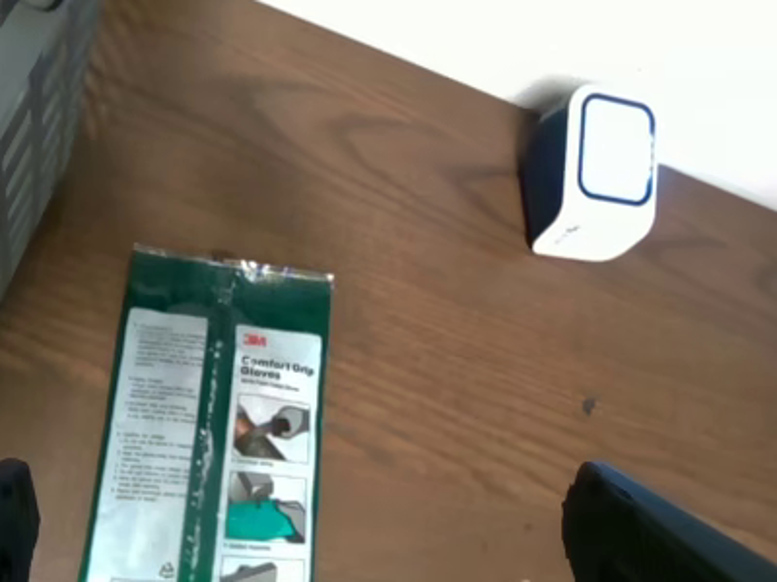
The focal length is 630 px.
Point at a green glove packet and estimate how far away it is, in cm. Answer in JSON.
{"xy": [224, 447], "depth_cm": 40.3}
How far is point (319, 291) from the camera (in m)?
0.462
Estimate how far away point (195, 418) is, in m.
0.404
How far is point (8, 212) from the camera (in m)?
0.292
